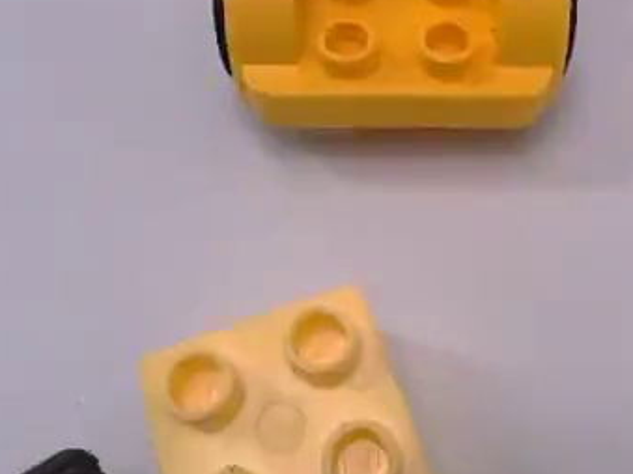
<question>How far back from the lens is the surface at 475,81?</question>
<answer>roughly 11.6 centimetres</answer>
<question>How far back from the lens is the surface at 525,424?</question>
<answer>roughly 11.1 centimetres</answer>
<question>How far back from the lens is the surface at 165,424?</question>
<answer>roughly 9.6 centimetres</answer>
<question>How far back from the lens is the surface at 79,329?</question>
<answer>roughly 12.7 centimetres</answer>
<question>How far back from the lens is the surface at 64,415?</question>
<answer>roughly 12.1 centimetres</answer>
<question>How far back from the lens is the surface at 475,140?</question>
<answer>roughly 13.4 centimetres</answer>
